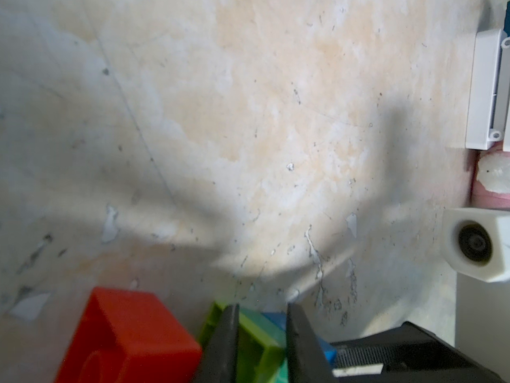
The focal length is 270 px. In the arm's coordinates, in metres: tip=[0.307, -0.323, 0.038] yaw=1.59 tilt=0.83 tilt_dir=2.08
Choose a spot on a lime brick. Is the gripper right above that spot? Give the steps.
Lime brick: at (264, 358)
Going straight down, the gripper lands at: (265, 318)
Gap right in the picture ≈ -0.008 m
Gap up in the picture ≈ -0.004 m
Picture right, in the arm's axes = (cos(yaw), sin(yaw)) = (cos(1.59), sin(1.59)) = (-0.019, 1.000)
Picture up, in the arm's axes = (-sin(yaw), cos(yaw)) = (-1.000, -0.019)
Move = gap right × picture right + gap up × picture up = -0.008 × (-0.019, 1.000) + (-0.004) × (-1.000, -0.019) = (0.004, -0.008) m
Target = tip + move = (0.307, -0.323) + (0.004, -0.008) = (0.311, -0.331) m
Length of the move = √(0.004² + (-0.008)²) = 0.009 m
Lined up (within 0.02 m)? 0.009 < 0.02, so yes
